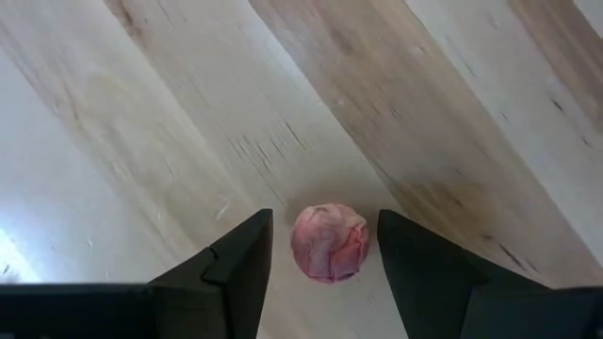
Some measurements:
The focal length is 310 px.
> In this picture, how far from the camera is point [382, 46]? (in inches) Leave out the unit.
4.2
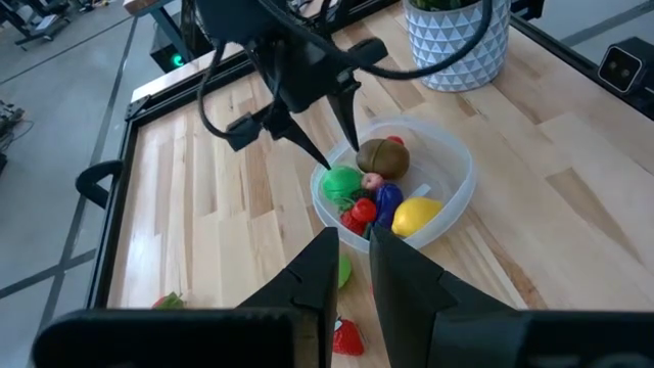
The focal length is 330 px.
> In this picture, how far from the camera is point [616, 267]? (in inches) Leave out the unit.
11.5
